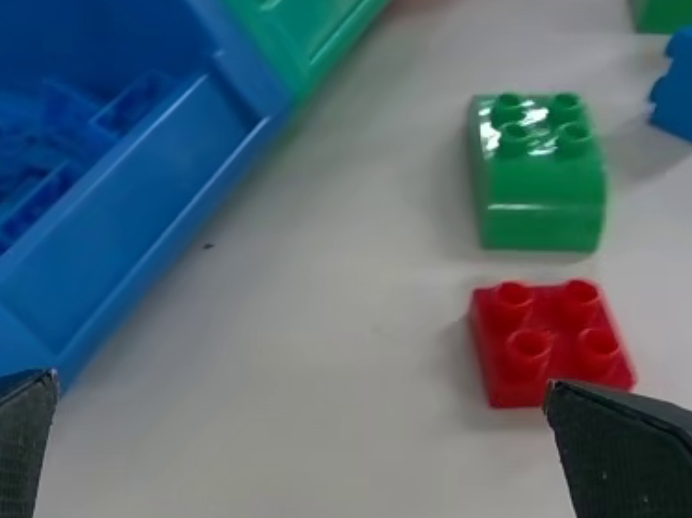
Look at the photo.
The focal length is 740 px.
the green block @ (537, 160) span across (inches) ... 1.4
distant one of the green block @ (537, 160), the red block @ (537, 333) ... green block
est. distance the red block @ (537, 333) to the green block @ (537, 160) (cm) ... 6.6
